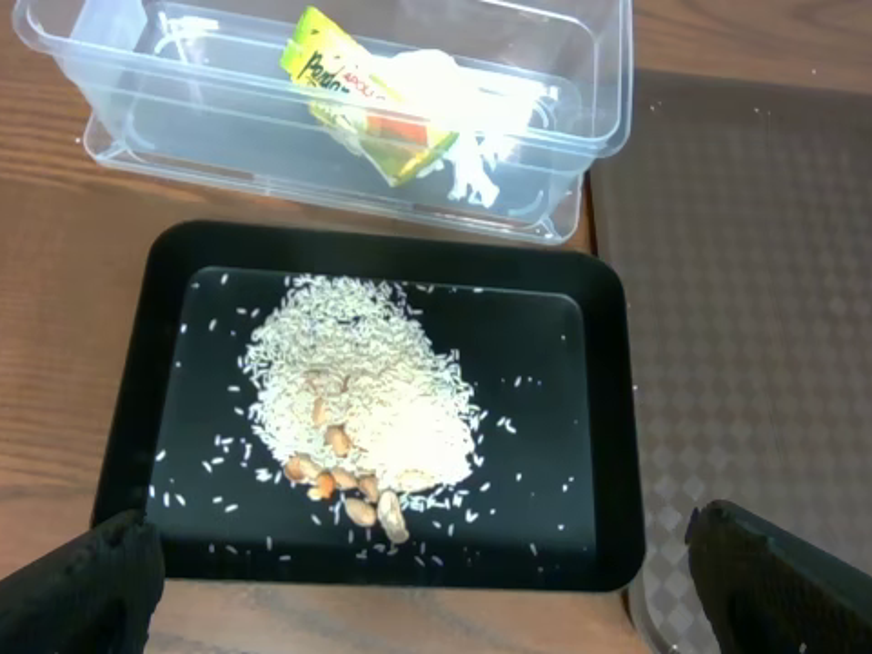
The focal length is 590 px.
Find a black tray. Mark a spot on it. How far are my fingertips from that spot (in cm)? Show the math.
Where the fingertips would meet: pixel (414, 537), depth ≈ 9.5 cm
Black tray: pixel (535, 327), depth ≈ 37.2 cm
Forward = object depth − fingertip depth = 37.2 − 9.5 = 27.7 cm
Right of the fingertips ≈ 7.3 cm
Down from the fingertips ≈ -3.4 cm
Distance = √(forward² + right² + down²) = √(27.7² + 7.3² + (-3.4)²) = 28.8 cm
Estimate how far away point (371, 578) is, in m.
0.311
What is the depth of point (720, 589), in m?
0.083
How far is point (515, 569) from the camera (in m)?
0.321
